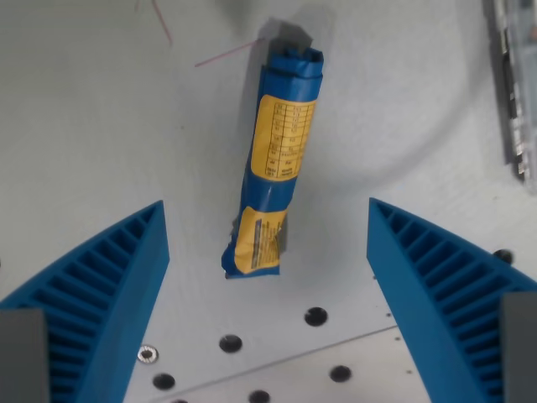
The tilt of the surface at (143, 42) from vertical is 90°.
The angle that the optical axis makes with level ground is 65°.
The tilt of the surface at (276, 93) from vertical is 54°.
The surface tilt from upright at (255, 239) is 81°.
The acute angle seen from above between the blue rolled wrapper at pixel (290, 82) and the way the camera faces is 13°.
